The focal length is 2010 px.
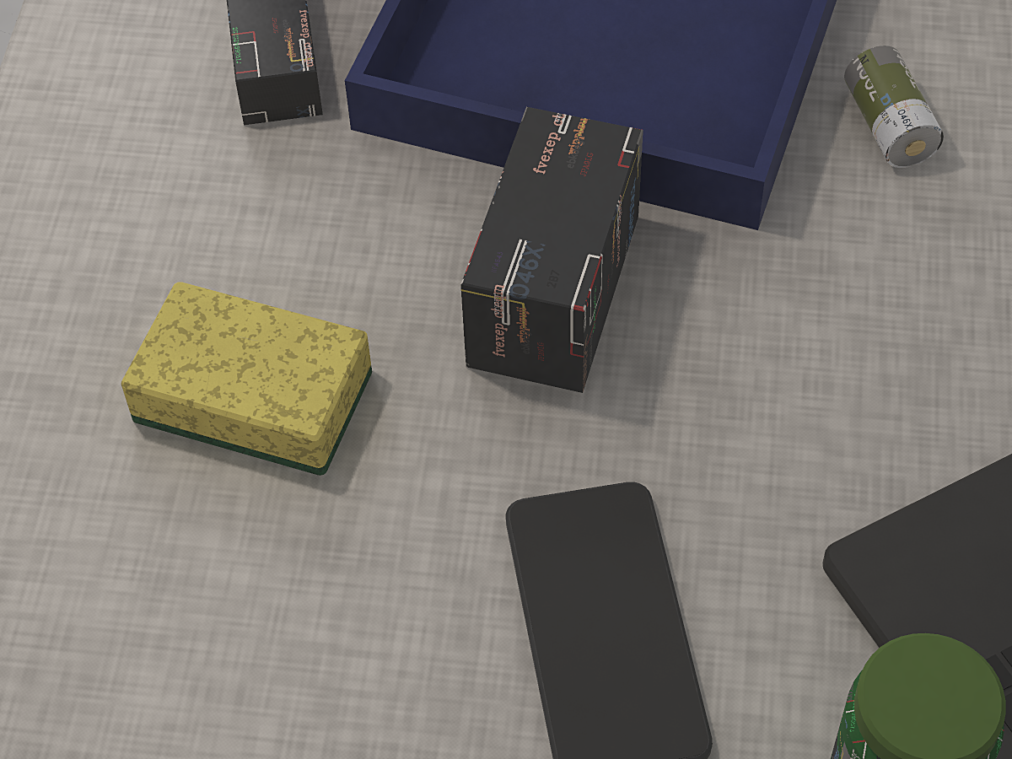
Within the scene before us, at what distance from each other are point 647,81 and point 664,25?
0.04 metres

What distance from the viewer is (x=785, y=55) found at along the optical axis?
1.13m

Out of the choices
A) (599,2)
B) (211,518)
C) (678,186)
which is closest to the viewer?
(211,518)

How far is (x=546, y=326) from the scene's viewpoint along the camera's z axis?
97.1 cm

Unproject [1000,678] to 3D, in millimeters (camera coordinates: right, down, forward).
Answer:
(222, 134, 903)

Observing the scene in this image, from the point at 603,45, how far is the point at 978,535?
36.8cm

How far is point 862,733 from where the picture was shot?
2.608ft

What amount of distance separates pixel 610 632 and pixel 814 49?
0.37m

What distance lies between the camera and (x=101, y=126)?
1.12 metres

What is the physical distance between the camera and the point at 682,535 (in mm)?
963

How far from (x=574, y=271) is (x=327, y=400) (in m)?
0.13

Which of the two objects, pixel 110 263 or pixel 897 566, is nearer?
pixel 897 566

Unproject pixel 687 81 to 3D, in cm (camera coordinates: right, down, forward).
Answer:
(10.2, -16.7, 112.4)

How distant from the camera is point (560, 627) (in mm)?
927

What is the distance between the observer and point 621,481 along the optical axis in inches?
38.61

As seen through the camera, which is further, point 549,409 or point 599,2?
point 599,2

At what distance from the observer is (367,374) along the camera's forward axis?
39.87 inches
